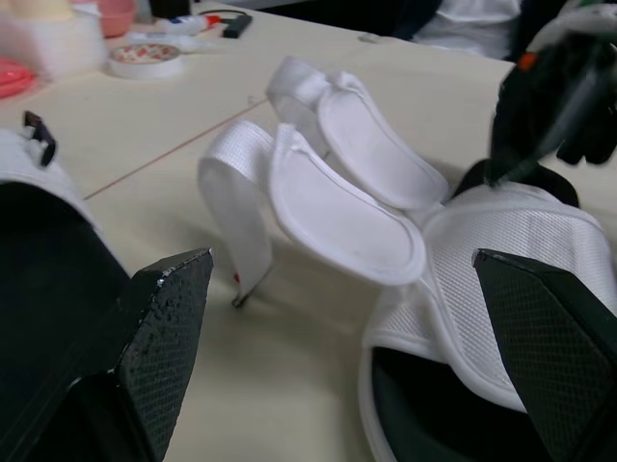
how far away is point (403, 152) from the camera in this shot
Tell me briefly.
From the lens, point (403, 152) is about 21.3 cm away.
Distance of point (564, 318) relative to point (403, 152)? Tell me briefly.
The Euclidean distance from point (403, 152) to point (564, 318) measures 15.9 cm.
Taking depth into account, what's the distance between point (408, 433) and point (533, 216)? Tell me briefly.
Straight-line distance, point (408, 433) to point (533, 216): 10.4 cm.
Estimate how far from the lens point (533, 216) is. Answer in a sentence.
From the viewpoint of this photo, point (533, 216) is 16.1 cm away.
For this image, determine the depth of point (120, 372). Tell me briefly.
The scene depth at point (120, 372) is 5.5 cm.
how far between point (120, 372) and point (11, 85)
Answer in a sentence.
The actual distance between point (120, 372) and point (11, 85) is close to 46.0 cm.
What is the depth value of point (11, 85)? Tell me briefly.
The distance from the camera to point (11, 85) is 37.9 cm.
